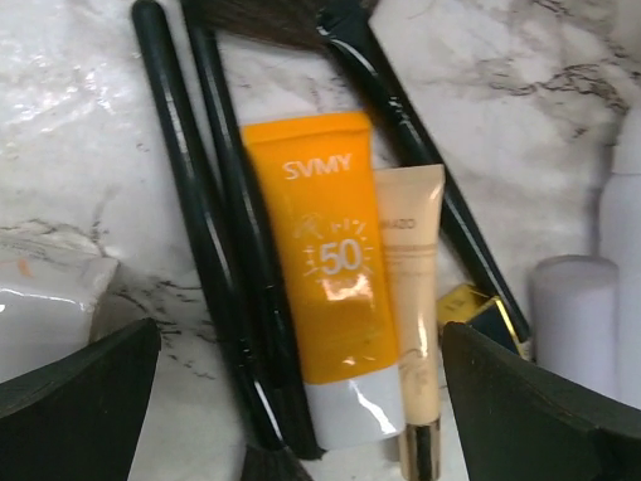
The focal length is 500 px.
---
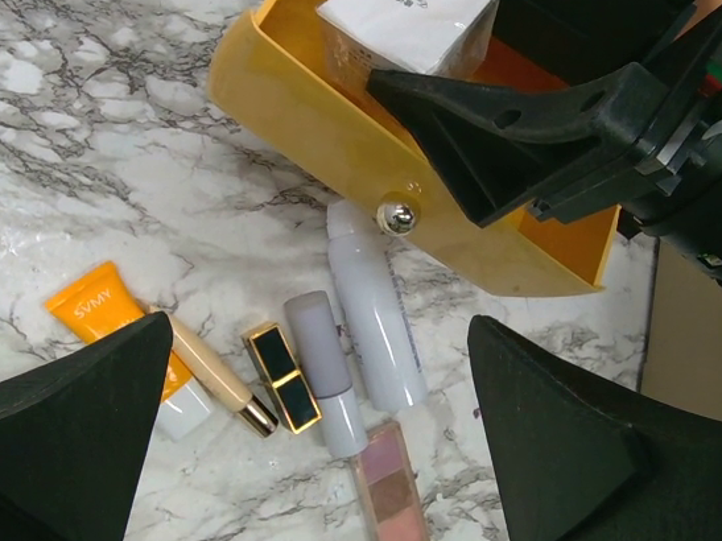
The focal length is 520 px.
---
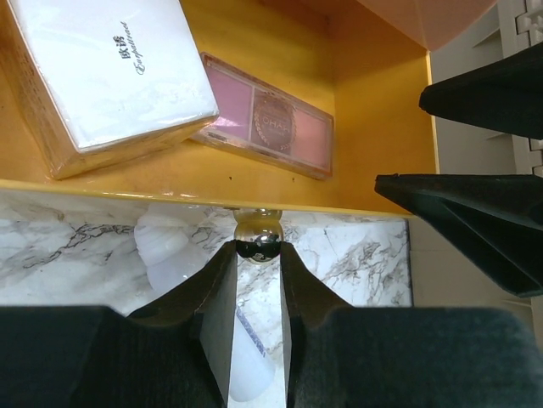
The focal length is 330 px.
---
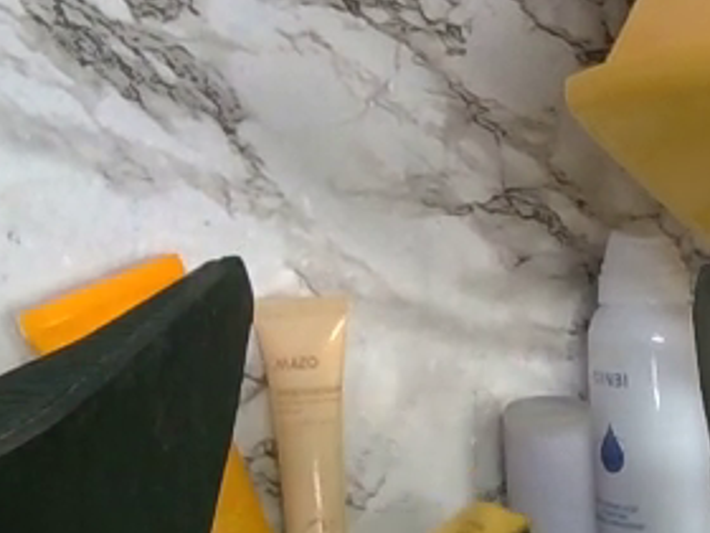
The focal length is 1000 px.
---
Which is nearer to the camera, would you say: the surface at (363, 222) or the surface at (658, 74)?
the surface at (658, 74)
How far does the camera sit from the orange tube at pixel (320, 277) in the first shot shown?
roughly 16.5 centimeters
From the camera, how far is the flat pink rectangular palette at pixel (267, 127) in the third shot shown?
roughly 19.9 centimeters
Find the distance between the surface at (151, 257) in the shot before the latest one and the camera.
roughly 22.7 centimeters
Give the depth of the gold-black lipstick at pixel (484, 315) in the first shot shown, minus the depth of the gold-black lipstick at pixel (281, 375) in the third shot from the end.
-16.7 centimeters
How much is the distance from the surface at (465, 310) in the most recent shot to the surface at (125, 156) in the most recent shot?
roughly 12.9 centimeters
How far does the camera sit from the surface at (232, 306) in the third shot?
roughly 12.8 centimeters
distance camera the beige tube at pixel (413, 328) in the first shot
roughly 17.9 centimeters
